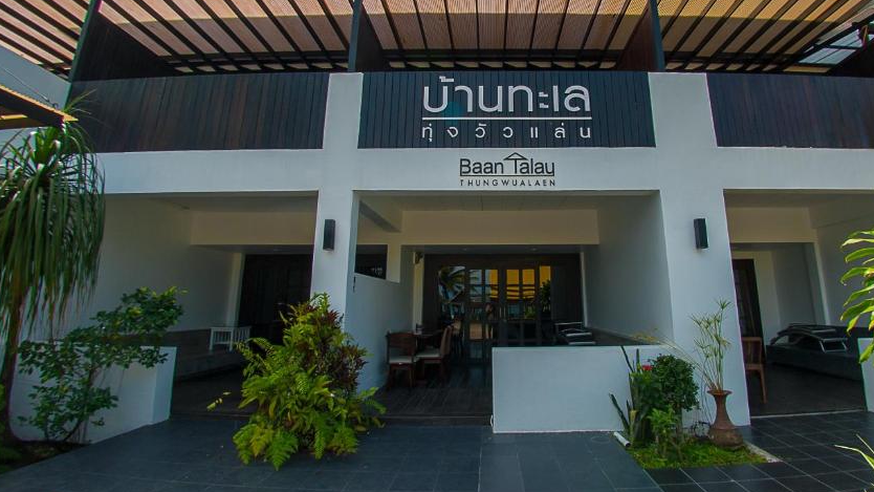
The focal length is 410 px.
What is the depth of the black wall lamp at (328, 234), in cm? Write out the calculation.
Edge pixels: (329, 218), (328, 250)
True span ≈ 37.9 cm
Span in pixels = √((329 − 328)² + (250 − 218)²) = 32 px
Depth = focal length × true span / span in pixels = 410 × 37.9 / 32 = 485.6 cm
